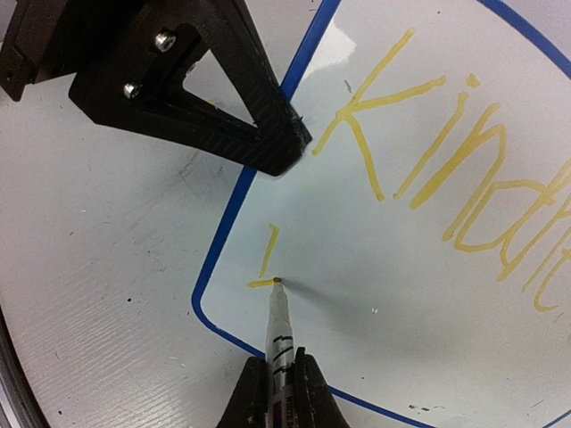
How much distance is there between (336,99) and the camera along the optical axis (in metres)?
0.100

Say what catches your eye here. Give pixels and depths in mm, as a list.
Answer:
- marker [278,329]: 103 mm

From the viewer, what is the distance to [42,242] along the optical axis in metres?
0.191

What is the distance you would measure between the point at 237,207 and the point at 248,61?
0.062 m

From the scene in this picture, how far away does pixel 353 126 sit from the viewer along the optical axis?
0.102 metres

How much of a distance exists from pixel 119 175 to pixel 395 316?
22.7 cm

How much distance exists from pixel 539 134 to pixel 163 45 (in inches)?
5.22

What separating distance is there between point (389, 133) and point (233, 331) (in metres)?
0.134

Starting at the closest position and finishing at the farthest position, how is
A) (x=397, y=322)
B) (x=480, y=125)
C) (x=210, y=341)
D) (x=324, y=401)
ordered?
(x=324, y=401) < (x=480, y=125) < (x=397, y=322) < (x=210, y=341)

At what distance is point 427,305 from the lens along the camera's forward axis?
0.410 feet

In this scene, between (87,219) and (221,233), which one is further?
(87,219)

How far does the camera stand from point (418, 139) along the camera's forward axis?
0.320 ft

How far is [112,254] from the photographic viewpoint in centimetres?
20.3

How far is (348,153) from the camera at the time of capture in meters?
0.107

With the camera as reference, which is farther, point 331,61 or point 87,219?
point 87,219

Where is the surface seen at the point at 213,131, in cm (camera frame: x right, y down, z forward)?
(-2.3, -3.0, 10.5)

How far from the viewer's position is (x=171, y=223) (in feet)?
0.737

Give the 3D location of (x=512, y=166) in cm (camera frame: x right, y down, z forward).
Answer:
(8.6, -1.8, 9.0)
